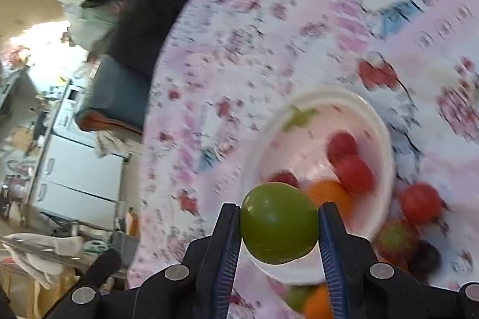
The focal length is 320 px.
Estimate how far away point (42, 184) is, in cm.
203.2
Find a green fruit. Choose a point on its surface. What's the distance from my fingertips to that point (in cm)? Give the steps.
Where the fingertips would meet: pixel (281, 219), depth ≈ 12.9 cm
Green fruit: pixel (279, 220), depth ≈ 12.0 cm
Forward = object depth - fingertip depth = 12.0 - 12.9 = -0.9 cm
Right of the fingertips ≈ -0.1 cm
Down from the fingertips ≈ -0.2 cm
Total distance = sqrt(forward^2 + right^2 + down^2) = sqrt((-0.9)^2 + (-0.1)^2 + (-0.2)^2) = 0.9 cm
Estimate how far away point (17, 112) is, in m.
2.484
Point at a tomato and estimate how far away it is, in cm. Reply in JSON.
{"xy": [422, 206], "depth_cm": 20.4}
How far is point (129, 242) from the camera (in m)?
1.502
